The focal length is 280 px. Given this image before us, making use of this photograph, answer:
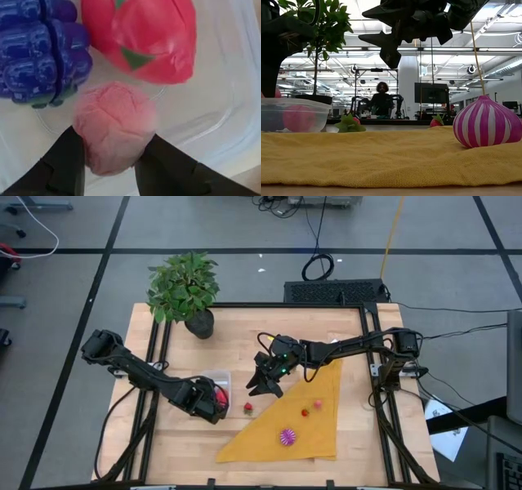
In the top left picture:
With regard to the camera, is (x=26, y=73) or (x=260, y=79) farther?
(x=260, y=79)

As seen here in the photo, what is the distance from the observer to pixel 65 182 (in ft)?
0.206

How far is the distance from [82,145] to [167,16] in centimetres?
6.2

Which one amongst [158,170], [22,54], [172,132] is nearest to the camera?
[158,170]

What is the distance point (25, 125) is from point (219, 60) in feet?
0.396

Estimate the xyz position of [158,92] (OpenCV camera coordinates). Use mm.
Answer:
(16, -3, 170)

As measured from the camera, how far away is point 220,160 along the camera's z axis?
192 mm

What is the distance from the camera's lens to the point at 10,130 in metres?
0.150

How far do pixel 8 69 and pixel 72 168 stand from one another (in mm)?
54

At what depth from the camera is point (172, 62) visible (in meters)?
0.123

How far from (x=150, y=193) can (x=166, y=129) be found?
0.093 meters

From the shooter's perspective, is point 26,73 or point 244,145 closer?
point 26,73

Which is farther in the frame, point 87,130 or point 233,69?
point 233,69

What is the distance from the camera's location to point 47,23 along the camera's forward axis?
0.107 m

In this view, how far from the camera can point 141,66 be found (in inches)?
4.77

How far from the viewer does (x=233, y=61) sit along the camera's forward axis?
180 millimetres

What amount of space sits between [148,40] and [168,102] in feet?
0.217

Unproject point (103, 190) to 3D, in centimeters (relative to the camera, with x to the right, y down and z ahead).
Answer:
(-1.7, 5.7, 17.3)

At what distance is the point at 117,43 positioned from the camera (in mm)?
115

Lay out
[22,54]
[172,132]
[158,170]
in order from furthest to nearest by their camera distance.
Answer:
[172,132] → [22,54] → [158,170]

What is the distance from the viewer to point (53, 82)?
0.349 ft

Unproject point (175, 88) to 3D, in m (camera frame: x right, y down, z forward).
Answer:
(0.026, -0.005, 0.173)
